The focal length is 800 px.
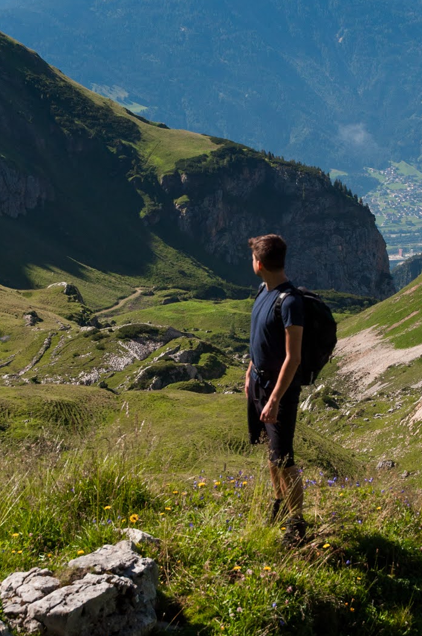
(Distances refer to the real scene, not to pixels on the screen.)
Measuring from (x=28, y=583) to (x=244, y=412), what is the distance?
163ft

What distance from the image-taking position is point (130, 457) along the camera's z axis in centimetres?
1138

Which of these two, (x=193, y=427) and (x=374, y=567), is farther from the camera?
(x=193, y=427)

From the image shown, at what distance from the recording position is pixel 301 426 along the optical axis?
69.6 meters

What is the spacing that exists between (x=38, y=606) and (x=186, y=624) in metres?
1.59

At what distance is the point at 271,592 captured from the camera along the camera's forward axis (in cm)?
889

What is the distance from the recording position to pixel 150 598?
839 centimetres

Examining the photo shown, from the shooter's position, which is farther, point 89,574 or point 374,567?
point 374,567

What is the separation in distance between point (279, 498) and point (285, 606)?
5.75ft

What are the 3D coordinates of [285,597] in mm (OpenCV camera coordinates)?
(843, 3118, 8956)

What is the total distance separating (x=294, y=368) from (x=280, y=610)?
9.19 ft

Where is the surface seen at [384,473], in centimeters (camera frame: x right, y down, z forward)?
(322, 289, 1462)

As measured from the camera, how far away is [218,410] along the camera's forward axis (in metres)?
60.3

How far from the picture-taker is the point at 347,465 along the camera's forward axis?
53.4 m

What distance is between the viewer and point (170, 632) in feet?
27.5

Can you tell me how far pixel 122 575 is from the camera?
8.36m

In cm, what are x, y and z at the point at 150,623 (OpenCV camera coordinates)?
(-60, 310, 827)

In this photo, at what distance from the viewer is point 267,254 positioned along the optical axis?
33.5 ft

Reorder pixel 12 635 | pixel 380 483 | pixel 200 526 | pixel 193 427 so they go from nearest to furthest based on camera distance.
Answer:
pixel 12 635 < pixel 200 526 < pixel 380 483 < pixel 193 427

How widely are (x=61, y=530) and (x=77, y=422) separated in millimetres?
49190

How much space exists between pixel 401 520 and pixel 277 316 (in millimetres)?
3766

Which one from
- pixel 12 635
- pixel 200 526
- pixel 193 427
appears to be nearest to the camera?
pixel 12 635
